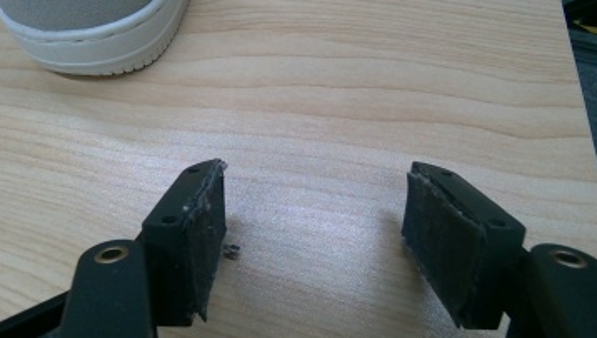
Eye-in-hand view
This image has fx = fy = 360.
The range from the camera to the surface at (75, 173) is 114 mm.
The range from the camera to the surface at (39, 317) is 59 mm.
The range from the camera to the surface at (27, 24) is 114 mm.
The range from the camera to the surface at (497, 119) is 132 mm.
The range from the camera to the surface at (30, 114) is 126 mm.
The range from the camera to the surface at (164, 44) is 138 mm.
